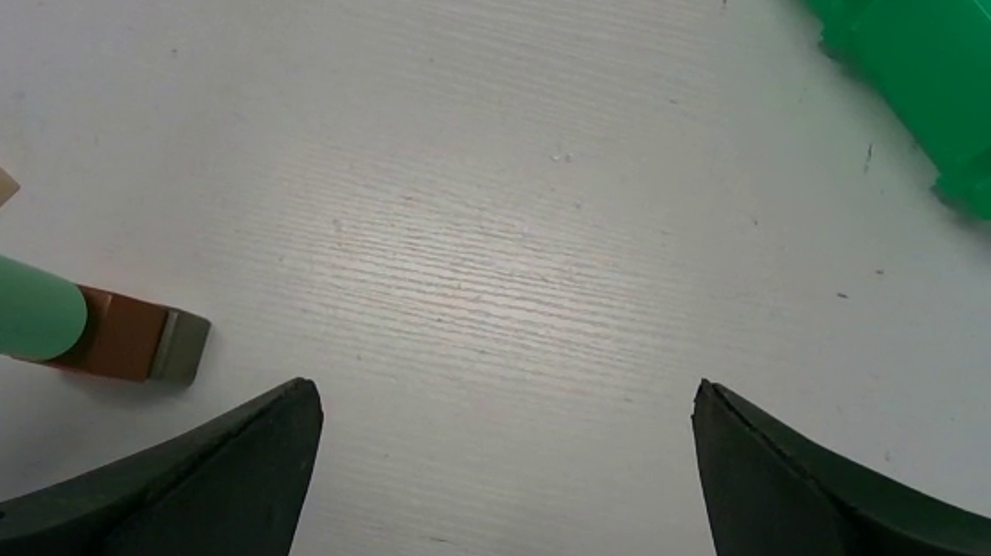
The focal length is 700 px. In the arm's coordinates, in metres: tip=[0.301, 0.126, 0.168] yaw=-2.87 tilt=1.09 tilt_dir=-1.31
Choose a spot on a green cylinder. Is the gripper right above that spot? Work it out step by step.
Green cylinder: at (24, 311)
Spot straight below the gripper: (506, 433)
Error right in the picture ≈ -0.146 m
Error up in the picture ≈ 0.029 m
Picture right, in the arm's axes = (cos(yaw), sin(yaw)) = (cos(-2.87), sin(-2.87)) = (-0.963, -0.268)
Picture up, in the arm's axes = (-sin(yaw), cos(yaw)) = (0.268, -0.963)
Move = error right × picture right + error up × picture up = -0.146 × (-0.963, -0.268) + 0.029 × (0.268, -0.963) = (0.148, 0.011) m
Goal = tip + move = (0.301, 0.126) + (0.148, 0.011) = (0.449, 0.137) m
Length of the move = √(0.148² + 0.011²) = 0.148 m
Lined up (within 0.02 m)? 0.148 ≥ 0.02, so no
